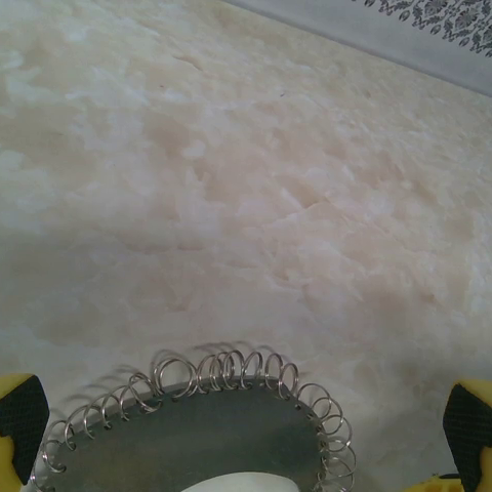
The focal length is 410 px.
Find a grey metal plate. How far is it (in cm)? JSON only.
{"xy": [199, 438], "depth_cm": 22.8}
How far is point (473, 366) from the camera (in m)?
0.346
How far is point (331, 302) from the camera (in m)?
0.314
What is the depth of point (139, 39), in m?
0.359
